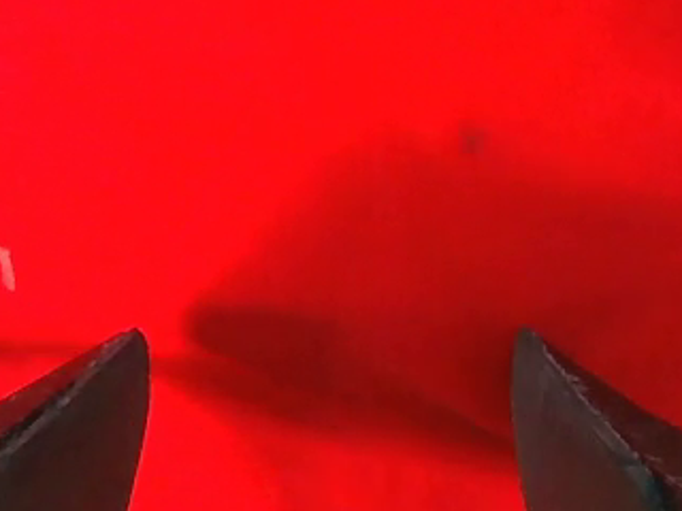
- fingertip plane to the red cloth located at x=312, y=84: 1.1 inches.
